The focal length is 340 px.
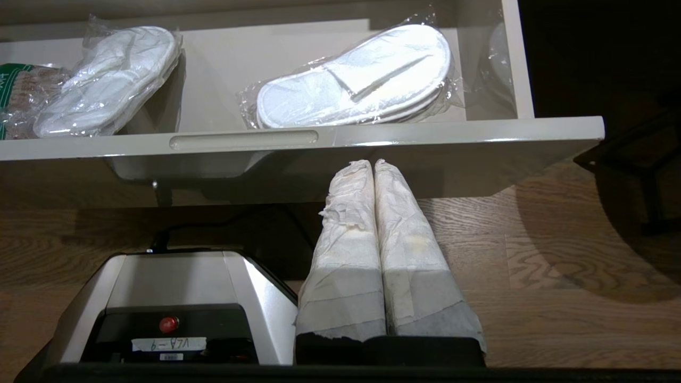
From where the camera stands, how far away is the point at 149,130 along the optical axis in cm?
51.6

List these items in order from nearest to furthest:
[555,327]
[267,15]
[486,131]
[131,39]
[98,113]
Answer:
[486,131], [98,113], [131,39], [267,15], [555,327]

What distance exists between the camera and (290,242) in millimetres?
842

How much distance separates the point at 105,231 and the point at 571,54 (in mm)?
1304

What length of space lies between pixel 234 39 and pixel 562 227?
2.621 feet

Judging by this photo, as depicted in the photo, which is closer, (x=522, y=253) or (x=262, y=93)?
(x=262, y=93)

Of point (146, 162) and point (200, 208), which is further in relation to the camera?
point (200, 208)

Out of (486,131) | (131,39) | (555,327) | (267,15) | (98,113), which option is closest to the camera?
(486,131)

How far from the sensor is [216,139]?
0.274m

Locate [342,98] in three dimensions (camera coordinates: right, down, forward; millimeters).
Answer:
(-1, -125, 453)

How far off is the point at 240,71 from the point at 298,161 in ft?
0.993

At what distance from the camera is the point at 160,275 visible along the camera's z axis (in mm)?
592

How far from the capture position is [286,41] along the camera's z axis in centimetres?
52.3

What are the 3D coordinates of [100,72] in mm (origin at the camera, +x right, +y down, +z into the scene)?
(-288, -144, 403)

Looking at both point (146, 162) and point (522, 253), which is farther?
point (522, 253)

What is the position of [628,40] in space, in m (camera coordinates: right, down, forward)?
(0.750, -0.401, 0.894)

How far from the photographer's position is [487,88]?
15.23 inches

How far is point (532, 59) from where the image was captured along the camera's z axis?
906mm

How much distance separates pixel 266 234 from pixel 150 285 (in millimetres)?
303

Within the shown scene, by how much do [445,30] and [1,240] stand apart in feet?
3.837

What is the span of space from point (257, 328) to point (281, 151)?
399 millimetres

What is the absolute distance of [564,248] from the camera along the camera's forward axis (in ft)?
2.585

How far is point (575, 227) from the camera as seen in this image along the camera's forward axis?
31.36 inches
